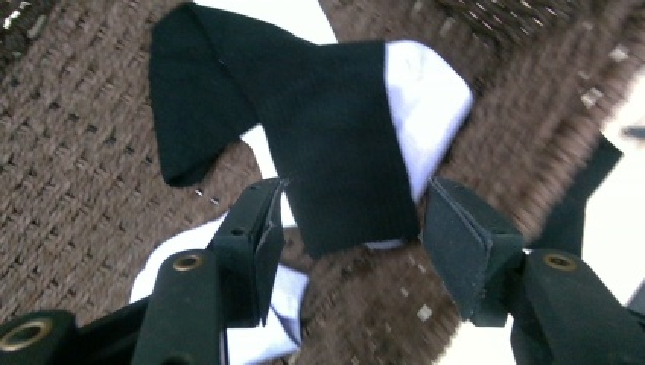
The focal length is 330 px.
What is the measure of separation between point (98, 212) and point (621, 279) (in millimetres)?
382

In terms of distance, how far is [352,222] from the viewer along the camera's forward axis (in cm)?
17.6

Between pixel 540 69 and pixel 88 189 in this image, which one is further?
pixel 88 189

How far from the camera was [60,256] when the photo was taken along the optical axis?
202 mm

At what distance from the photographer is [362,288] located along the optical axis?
0.187 metres

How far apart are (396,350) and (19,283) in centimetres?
22.5

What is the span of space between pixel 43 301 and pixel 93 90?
134 millimetres

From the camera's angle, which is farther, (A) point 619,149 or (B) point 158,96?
(A) point 619,149

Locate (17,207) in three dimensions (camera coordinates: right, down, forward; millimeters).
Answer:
(-184, 16, 198)

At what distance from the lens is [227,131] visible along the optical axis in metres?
0.191

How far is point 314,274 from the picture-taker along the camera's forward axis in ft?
0.721

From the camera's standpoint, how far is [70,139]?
7.87 inches

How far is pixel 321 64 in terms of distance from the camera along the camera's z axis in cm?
18.0

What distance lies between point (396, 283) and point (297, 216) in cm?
6.7

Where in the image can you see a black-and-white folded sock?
[343, 152]

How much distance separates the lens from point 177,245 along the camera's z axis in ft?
0.678

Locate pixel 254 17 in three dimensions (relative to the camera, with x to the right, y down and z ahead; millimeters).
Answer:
(-40, -99, 198)

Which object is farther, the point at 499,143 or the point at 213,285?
the point at 499,143
